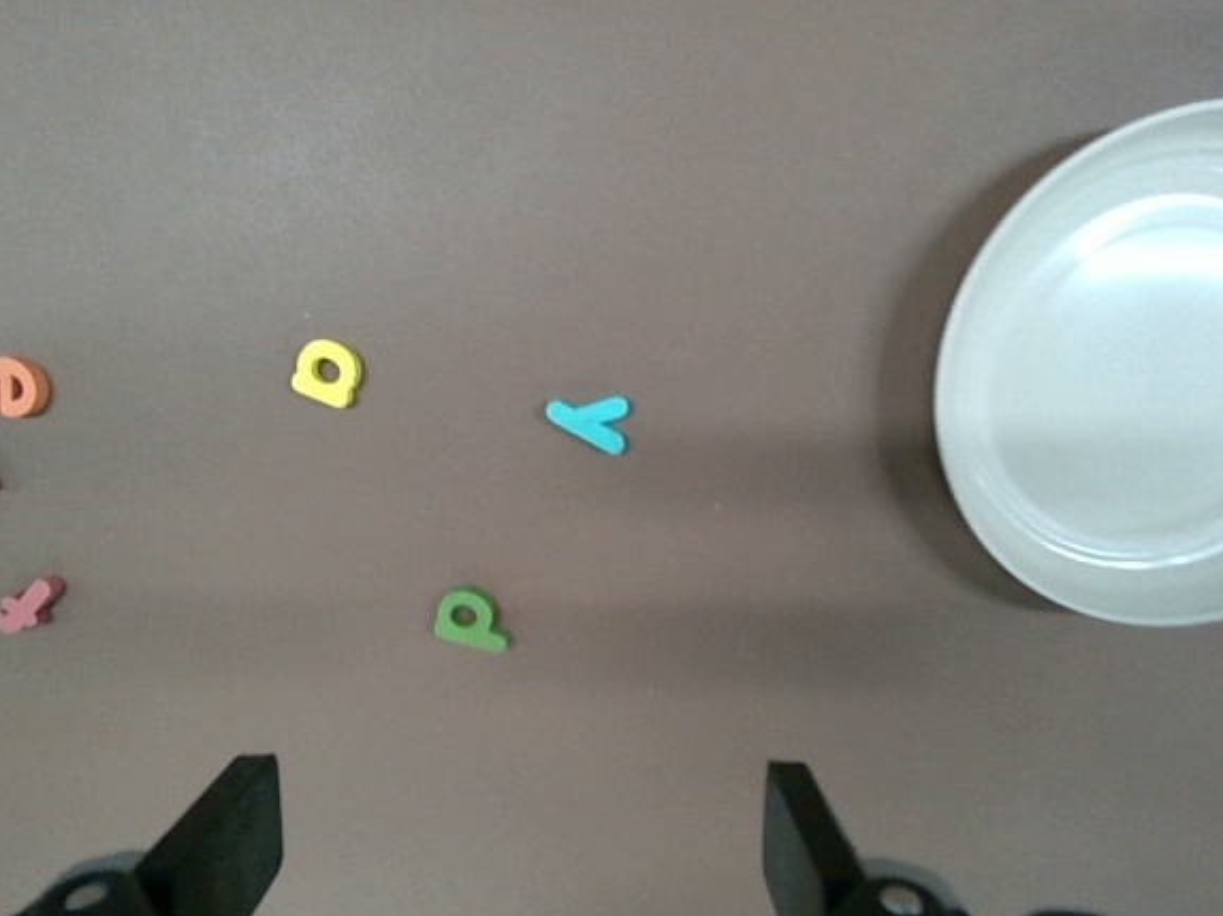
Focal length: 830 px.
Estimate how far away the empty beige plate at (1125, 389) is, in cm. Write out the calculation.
Physical span ≈ 18.3 cm
Edges: (1097, 141), (1097, 616)
Span in pixels = 616 - 141 = 475 px
Distance from the camera = focal length · physical span / span in pixels = 830 · 18.3 / 475 = 32.0 cm
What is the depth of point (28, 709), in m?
0.382
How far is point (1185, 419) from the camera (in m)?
0.333
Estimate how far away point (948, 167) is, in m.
0.318
